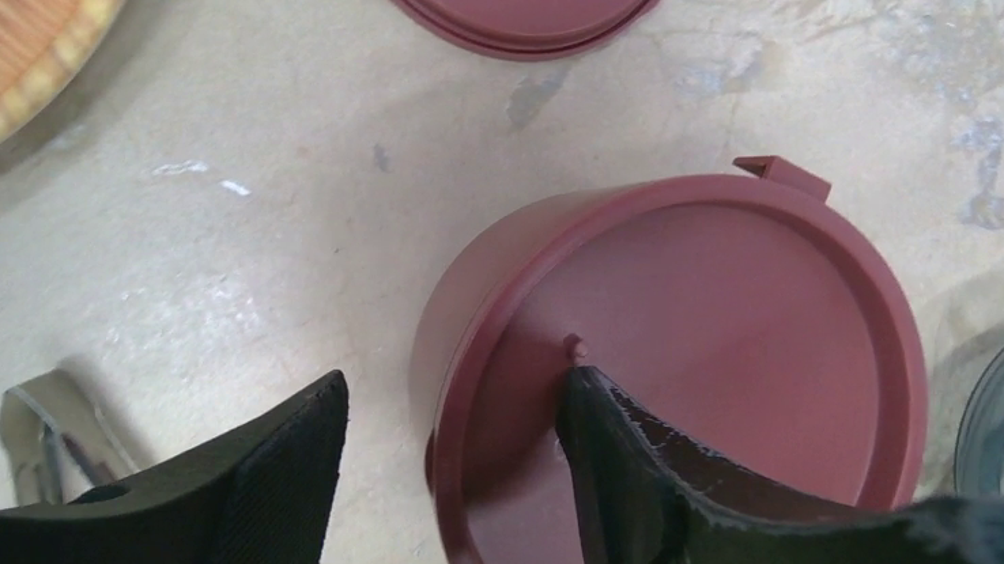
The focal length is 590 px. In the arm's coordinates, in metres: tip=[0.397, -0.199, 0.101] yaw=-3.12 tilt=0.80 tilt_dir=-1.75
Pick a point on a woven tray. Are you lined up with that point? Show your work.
Woven tray: at (12, 6)
Where the gripper would land if lowered straight down: (465, 373)
Error right in the picture ≈ -0.131 m
Error up in the picture ≈ 0.105 m
Picture right, in the arm's axes = (cos(yaw), sin(yaw)) = (cos(-3.12), sin(-3.12)) = (-1.000, -0.022)
Picture up, in the arm's axes = (-sin(yaw), cos(yaw)) = (0.022, -1.000)
Move = error right × picture right + error up × picture up = -0.131 × (-1.000, -0.022) + 0.105 × (0.022, -1.000) = (0.133, -0.102) m
Target = tip + move = (0.397, -0.199) + (0.133, -0.102) = (0.530, -0.301) m
Distance to move = √(0.133² + (-0.102)²) = 0.168 m
Lined up (within 0.02 m)? 0.168 ≥ 0.02, so no
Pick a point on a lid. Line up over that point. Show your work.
Lid: at (725, 295)
Where the gripper would land if lowered straight down: (465, 373)
Error right in the picture ≈ 0.071 m
Error up in the picture ≈ 0.019 m
Picture right, in the arm's axes = (cos(yaw), sin(yaw)) = (cos(-3.12), sin(-3.12)) = (-1.000, -0.022)
Picture up, in the arm's axes = (-sin(yaw), cos(yaw)) = (0.022, -1.000)
Move = error right × picture right + error up × picture up = 0.071 × (-1.000, -0.022) + 0.019 × (0.022, -1.000) = (-0.071, -0.021) m
Target = tip + move = (0.397, -0.199) + (-0.071, -0.021) = (0.326, -0.220) m
Distance to move = √((-0.071)² + (-0.021)²) = 0.074 m
Lined up to begin with (within 0.02 m)? 0.074 ≥ 0.02, so no
